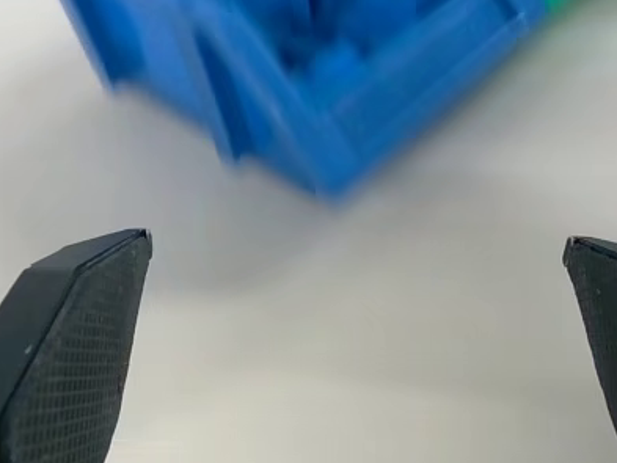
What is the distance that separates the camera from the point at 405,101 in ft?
0.654

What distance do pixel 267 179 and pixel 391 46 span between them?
0.071m

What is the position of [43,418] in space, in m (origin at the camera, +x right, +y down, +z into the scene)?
(-0.027, 0.019, 0.064)

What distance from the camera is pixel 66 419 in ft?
0.227

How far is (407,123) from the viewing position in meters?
0.200

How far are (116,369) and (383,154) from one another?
0.422 feet

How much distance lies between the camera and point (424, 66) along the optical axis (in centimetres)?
20.3

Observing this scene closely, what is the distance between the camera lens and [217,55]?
204mm

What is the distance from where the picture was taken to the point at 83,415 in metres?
0.074

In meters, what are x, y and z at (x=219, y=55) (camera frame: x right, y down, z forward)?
(-0.030, -0.059, 0.205)

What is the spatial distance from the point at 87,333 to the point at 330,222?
0.149 meters

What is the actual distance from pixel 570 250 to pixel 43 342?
0.267ft

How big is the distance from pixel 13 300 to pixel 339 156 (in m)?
0.129

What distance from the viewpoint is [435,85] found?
20.4 centimetres

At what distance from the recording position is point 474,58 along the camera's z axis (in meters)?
0.212

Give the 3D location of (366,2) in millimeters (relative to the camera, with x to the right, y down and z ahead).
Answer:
(24, -96, 256)

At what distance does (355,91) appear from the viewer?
0.628 feet
